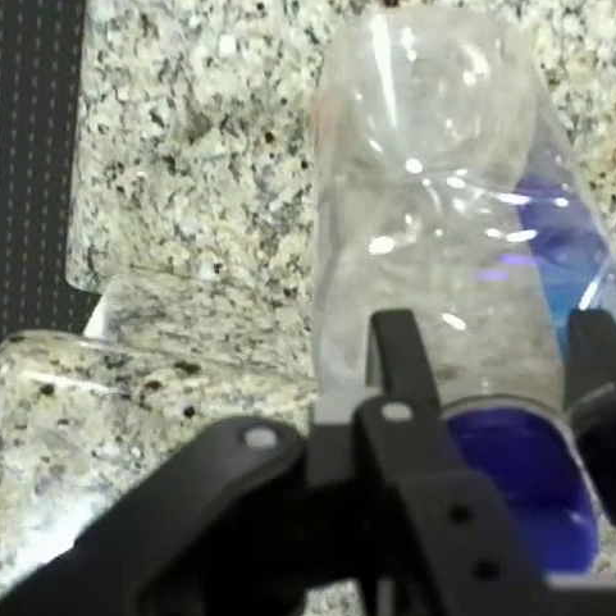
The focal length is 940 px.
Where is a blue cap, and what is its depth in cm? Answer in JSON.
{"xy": [509, 439], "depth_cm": 14.5}
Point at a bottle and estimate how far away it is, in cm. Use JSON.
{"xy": [462, 241], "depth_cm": 17.6}
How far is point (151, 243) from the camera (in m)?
0.48
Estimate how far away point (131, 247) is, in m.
0.48
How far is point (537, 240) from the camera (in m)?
0.18
